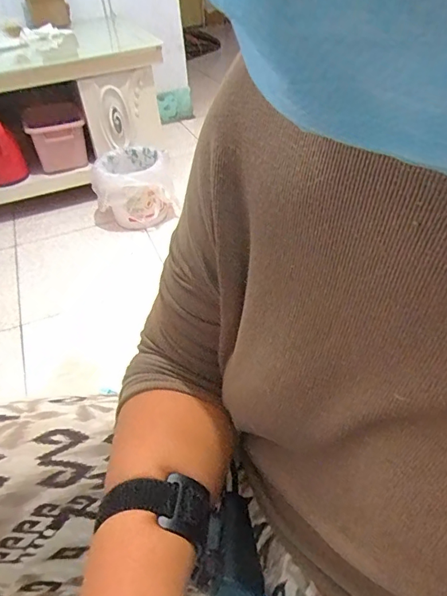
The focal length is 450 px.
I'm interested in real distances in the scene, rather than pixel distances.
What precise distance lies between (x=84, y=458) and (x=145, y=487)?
0.115m

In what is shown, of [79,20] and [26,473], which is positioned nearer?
[26,473]

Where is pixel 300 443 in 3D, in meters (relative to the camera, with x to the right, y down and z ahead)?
(0.045, 0.085, 0.263)

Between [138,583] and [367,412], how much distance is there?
0.140 metres

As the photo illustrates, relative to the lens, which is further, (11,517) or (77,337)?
(77,337)

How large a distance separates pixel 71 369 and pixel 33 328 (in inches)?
6.07

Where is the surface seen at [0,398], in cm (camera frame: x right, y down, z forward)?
(-53.2, 23.9, 108.3)

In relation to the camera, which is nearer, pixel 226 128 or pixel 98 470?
pixel 226 128

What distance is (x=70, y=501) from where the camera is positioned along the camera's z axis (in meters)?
0.355

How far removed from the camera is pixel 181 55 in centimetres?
219.5

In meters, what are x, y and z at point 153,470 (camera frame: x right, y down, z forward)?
(-0.044, 0.108, 0.284)

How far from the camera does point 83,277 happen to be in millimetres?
1279

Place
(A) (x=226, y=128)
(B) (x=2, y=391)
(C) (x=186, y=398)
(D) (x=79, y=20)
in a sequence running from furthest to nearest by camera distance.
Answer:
1. (D) (x=79, y=20)
2. (B) (x=2, y=391)
3. (C) (x=186, y=398)
4. (A) (x=226, y=128)

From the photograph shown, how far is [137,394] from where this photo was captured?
0.327m

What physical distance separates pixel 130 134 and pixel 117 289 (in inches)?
22.49

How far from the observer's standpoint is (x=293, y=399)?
0.253m

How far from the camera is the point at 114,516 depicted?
26.2 centimetres

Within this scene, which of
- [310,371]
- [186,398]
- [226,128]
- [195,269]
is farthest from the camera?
[186,398]

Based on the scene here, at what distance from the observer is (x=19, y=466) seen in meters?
0.350

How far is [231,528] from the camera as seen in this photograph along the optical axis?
0.294 metres

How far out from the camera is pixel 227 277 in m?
0.274

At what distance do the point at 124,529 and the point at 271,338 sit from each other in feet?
0.441

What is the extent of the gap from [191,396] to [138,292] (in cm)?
103.3
